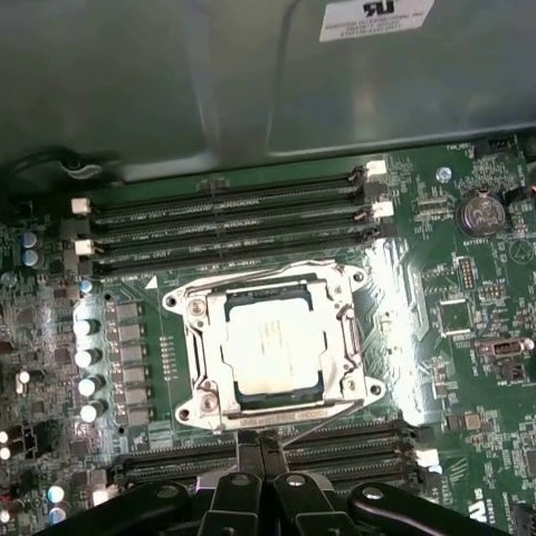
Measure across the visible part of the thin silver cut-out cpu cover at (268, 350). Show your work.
True span ≈ 8.4 cm
Edge pixels: (188, 364), (360, 335)
Span in the image = √((360 − 188)² + (364 − 335)²) = 174 px
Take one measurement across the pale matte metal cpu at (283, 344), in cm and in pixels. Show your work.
True span ≈ 8.4 cm
Edge pixels: (187, 361), (358, 332)
Span in the image = √((358 − 187)² + (361 − 332)²) = 173 px
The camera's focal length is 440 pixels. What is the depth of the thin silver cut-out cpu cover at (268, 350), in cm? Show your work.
Depth = focal length × true span ÷ span in the image = 440 × 8.4 ÷ 174 = 21.2 cm
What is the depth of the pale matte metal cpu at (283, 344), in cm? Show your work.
Depth = focal length × true span ÷ span in the image = 440 × 8.4 ÷ 173 = 21.4 cm
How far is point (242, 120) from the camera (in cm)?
17.9
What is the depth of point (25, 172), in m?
0.202
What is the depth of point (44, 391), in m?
0.219
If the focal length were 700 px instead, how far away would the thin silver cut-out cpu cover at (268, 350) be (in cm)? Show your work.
Depth = focal length × true span ÷ span in the image = 700 × 8.4 ÷ 174 = 33.8 cm
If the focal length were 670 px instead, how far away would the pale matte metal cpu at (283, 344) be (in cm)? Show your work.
Depth = focal length × true span ÷ span in the image = 670 × 8.4 ÷ 173 = 32.5 cm
